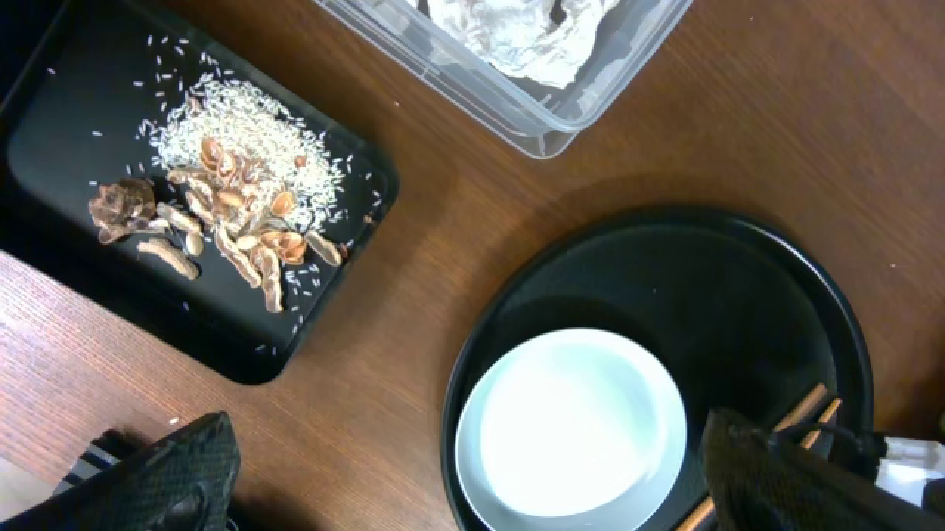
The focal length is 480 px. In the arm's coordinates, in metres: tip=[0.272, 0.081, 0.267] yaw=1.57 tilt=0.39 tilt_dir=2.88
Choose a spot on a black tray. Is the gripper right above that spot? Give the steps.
Black tray: pixel (77, 98)
Spot straight below the gripper: (435, 280)
Error right in the picture ≈ -0.247 m
Error up in the picture ≈ 0.129 m
Picture right, in the arm's axes = (cos(yaw), sin(yaw)) = (cos(1.57), sin(1.57)) = (0.001, 1.000)
Picture up, in the arm's axes = (-sin(yaw), cos(yaw)) = (-1.000, 0.001)
Move = error right × picture right + error up × picture up = -0.247 × (0.001, 1.000) + 0.129 × (-1.000, 0.001) = (-0.129, -0.247) m
Goal = tip + move = (0.272, 0.081) + (-0.129, -0.247) = (0.143, -0.166) m
Length of the move = √((-0.129)² + (-0.247)²) = 0.279 m
Lined up (within 0.02 m)? 0.279 ≥ 0.02, so no
